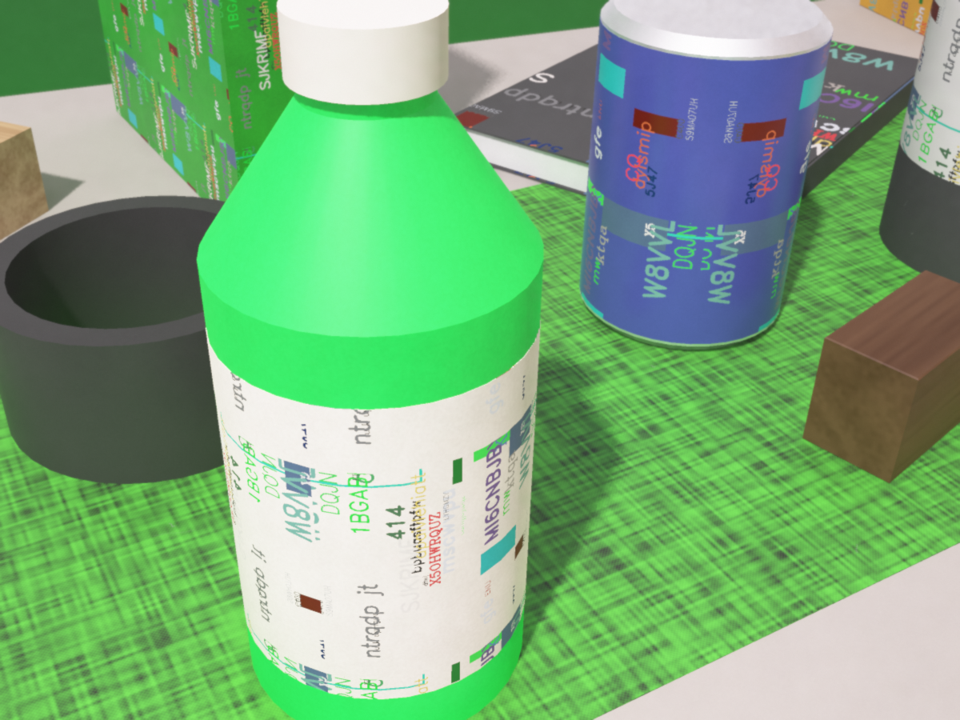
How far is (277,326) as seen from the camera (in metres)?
0.20

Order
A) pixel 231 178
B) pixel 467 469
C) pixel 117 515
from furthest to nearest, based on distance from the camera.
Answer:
pixel 231 178 → pixel 117 515 → pixel 467 469

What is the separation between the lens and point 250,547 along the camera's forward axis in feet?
0.79

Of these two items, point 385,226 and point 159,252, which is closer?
point 385,226

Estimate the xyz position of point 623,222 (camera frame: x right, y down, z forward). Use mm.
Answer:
(48, -46, 378)

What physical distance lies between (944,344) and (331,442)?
0.20 meters

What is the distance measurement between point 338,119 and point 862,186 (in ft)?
1.23

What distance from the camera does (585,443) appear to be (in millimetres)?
352

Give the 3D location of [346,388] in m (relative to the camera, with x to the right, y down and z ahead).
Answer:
(-0.024, 0.005, 0.204)

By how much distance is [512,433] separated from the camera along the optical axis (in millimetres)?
228

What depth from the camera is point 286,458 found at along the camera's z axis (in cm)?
21.7

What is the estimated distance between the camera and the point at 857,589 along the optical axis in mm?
301

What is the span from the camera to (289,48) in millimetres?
195

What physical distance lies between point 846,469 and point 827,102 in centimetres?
27.1

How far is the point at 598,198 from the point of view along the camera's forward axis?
387 mm

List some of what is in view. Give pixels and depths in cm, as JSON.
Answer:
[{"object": "block", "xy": [890, 379], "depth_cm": 32.3}]

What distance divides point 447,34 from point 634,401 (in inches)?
7.61

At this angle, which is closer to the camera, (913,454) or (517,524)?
(517,524)
